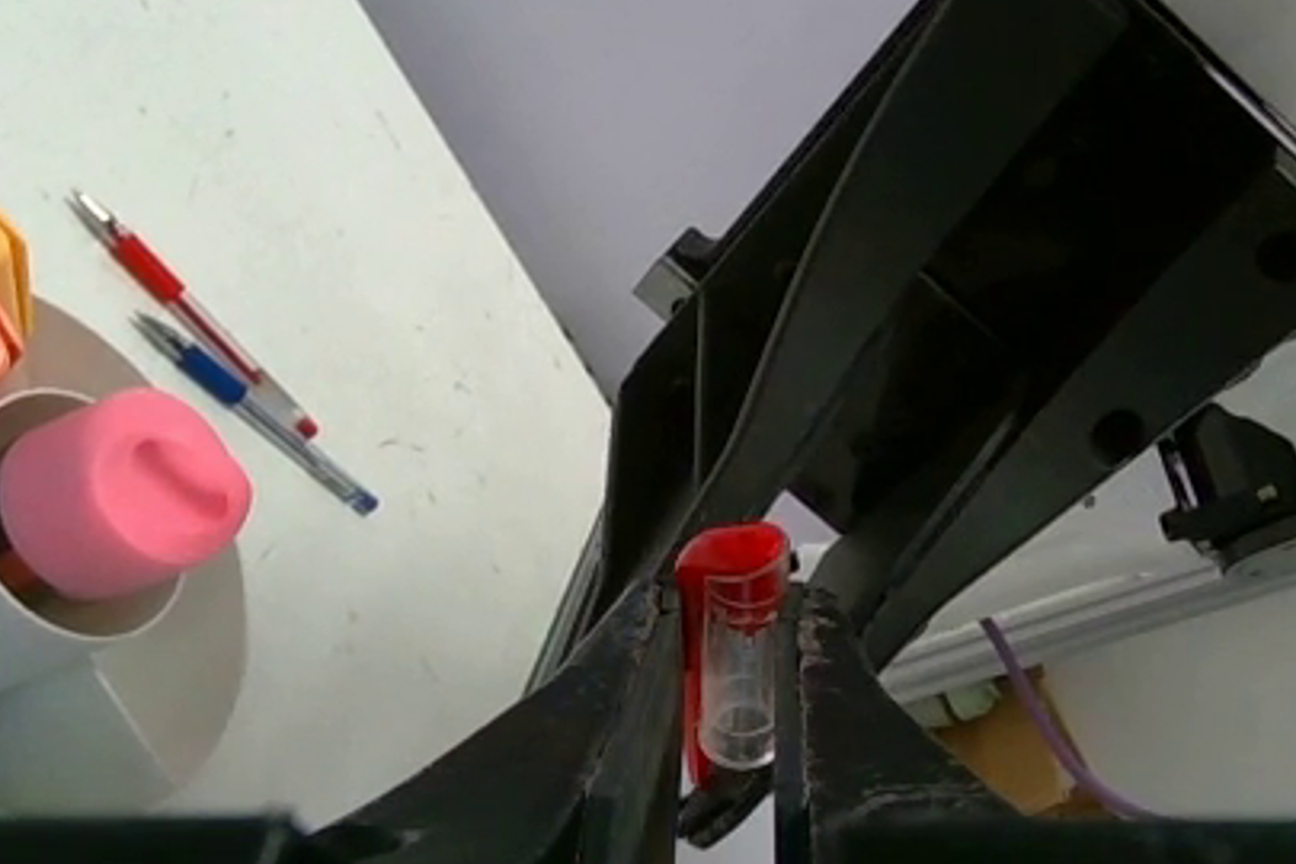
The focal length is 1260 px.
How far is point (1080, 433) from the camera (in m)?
0.181
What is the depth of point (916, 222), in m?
0.173
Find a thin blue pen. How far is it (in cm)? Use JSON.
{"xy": [222, 385], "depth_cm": 51.7}
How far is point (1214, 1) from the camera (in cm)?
17.9
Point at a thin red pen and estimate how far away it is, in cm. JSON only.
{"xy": [110, 232], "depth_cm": 48.9}
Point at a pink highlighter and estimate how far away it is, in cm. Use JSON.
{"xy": [116, 497], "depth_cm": 26.4}
